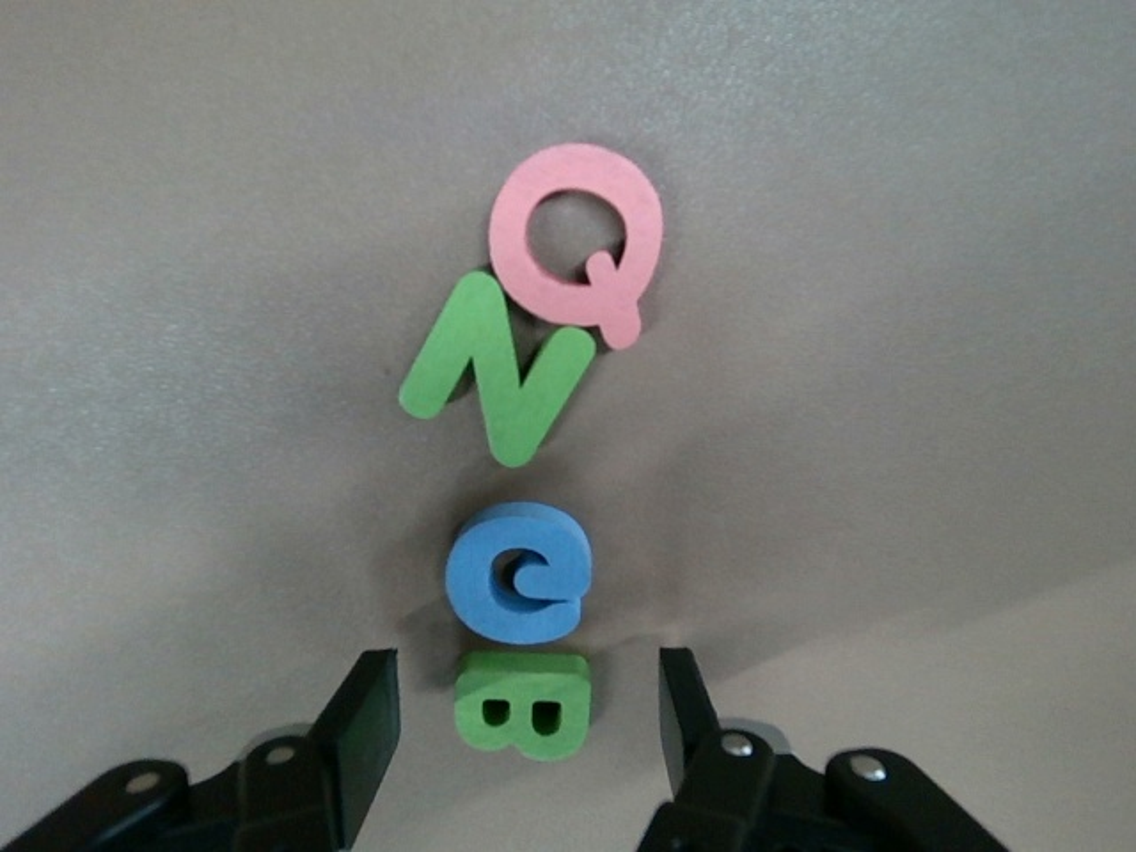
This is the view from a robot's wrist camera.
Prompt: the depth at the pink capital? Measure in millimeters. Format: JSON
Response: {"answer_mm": 136}

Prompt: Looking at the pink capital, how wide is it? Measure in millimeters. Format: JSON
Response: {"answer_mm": 33}

